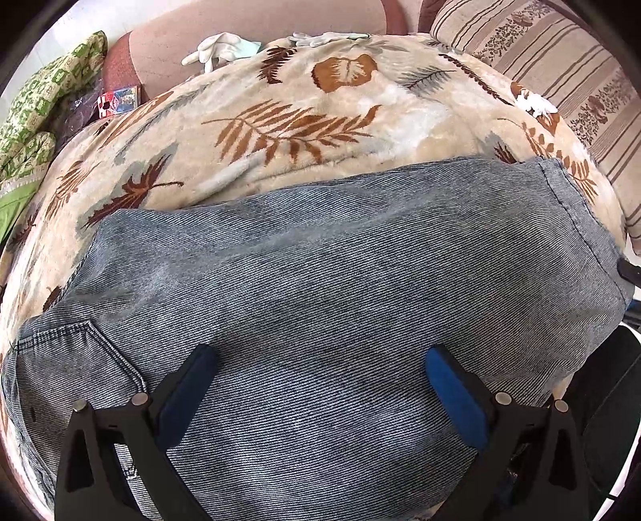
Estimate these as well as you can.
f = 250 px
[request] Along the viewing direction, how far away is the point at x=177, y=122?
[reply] About 22.9 centimeters.
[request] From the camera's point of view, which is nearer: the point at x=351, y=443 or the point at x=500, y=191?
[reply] The point at x=351, y=443.
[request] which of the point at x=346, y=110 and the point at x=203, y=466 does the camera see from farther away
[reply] The point at x=346, y=110.
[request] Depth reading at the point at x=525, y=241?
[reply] About 11.1 centimeters.
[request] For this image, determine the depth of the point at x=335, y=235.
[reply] About 12.1 centimeters.
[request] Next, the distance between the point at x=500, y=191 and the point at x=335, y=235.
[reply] About 12.1 centimeters.
